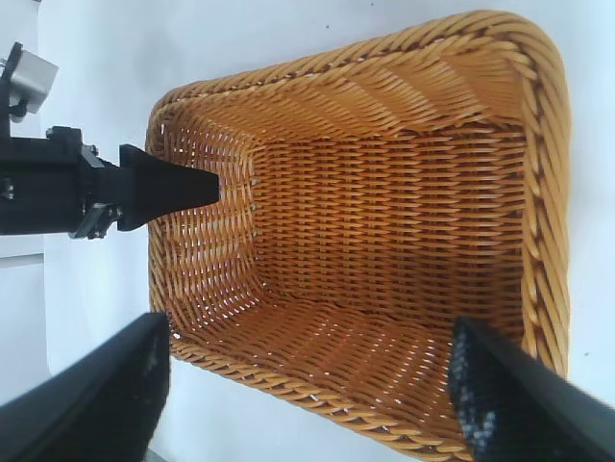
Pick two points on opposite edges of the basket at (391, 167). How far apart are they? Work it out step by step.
Actual size ≈ 18.5 cm
Opposite edges: (356, 44), (364, 434)
Size in pixels = √((364 - 356)² + (434 - 44)²) = 390 px
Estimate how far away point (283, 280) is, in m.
0.389
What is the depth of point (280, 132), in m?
0.359
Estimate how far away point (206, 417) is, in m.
0.458
